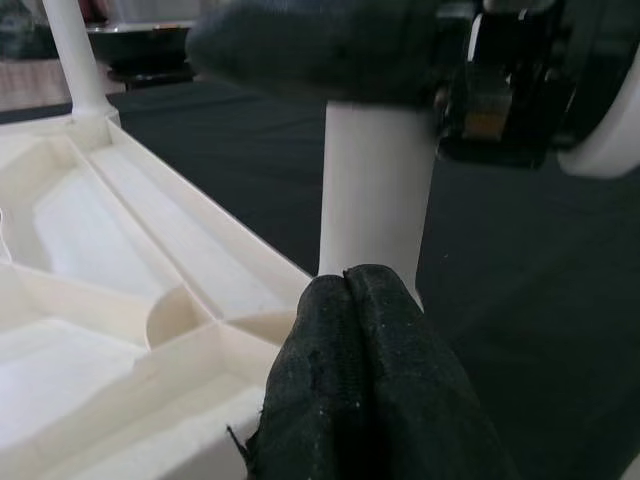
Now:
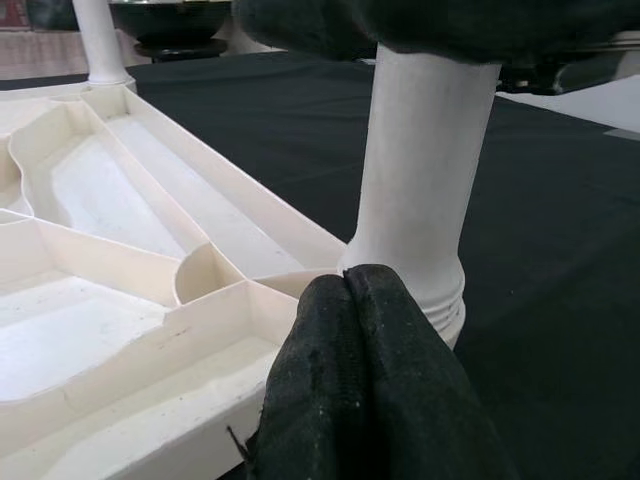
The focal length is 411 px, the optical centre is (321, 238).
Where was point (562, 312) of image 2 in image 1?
[523, 326]
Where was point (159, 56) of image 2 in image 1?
[132, 82]
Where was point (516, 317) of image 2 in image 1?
[480, 333]
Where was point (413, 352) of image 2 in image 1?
on the gripper
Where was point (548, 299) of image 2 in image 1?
[510, 314]
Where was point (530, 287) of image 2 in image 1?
[494, 303]
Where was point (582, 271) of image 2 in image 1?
[543, 284]
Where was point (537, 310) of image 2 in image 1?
[500, 325]
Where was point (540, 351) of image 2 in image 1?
[501, 366]
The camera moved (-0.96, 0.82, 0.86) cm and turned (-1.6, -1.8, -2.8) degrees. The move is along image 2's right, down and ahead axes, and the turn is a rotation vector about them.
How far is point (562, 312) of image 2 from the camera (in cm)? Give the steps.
Match in image 1: (523, 326)
Lens distortion: small
Corrected for the turn = (523, 326) rotated by (1.6, 1.8, 2.8) degrees = (534, 326)
Shift in x = 534 − 562 = -28 px
Pixels from centre = 534 − 321 = 213 px
Depth = (focal length × move right − pixels from centre × move ahead) / shift = (411 × (-0.96) − 213 × 0.86) / (-28) = (-394.56 − 183.18) / (-28) = -577.74 / (-28) = 20.6 cm
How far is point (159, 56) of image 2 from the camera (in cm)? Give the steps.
Match in image 1: (132, 82)
Lens distortion: small
Corrected for the turn = (132, 82) rotated by (1.6, 1.8, 2.8) degrees = (153, 62)
Shift in x = 153 − 159 = -6 px, too small to triangulate
Estimated depth ≈ 88.6 cm
